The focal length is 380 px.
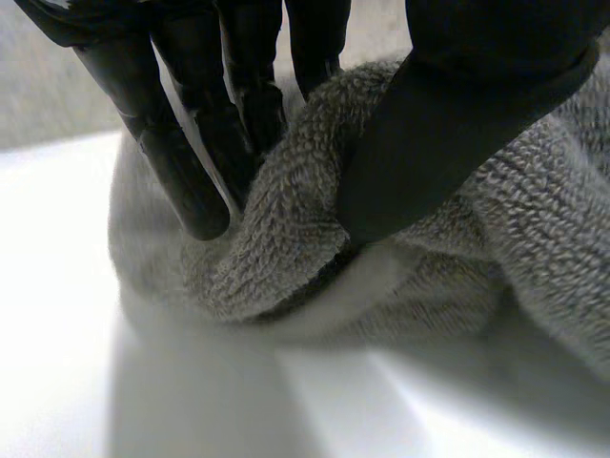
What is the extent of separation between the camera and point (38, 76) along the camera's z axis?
0.579 meters

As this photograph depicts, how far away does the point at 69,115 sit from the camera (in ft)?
2.021

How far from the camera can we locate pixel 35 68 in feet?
1.883

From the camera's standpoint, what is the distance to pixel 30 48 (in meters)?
0.562

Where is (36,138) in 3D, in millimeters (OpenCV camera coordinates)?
(-444, -154, 611)

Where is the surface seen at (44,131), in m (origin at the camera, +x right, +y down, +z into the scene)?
(-0.431, -0.166, 0.611)

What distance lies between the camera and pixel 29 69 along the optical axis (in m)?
0.571

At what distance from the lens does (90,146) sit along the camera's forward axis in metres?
0.558

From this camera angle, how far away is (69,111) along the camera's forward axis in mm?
614

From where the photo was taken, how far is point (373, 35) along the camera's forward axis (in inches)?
30.73

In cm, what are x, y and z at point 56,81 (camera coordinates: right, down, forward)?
(-39.7, -24.0, 59.1)

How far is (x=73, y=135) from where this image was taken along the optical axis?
2.068ft
